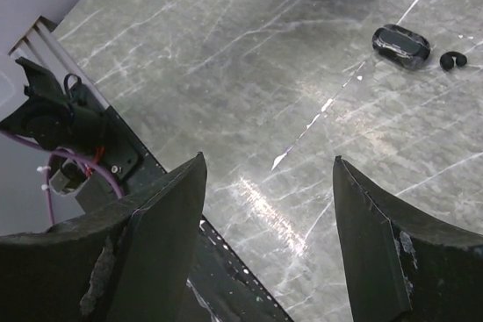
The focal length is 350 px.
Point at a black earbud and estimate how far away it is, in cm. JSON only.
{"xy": [446, 60], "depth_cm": 37.9}
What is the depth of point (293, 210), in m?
0.398
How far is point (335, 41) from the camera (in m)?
0.440
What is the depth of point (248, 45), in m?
0.482
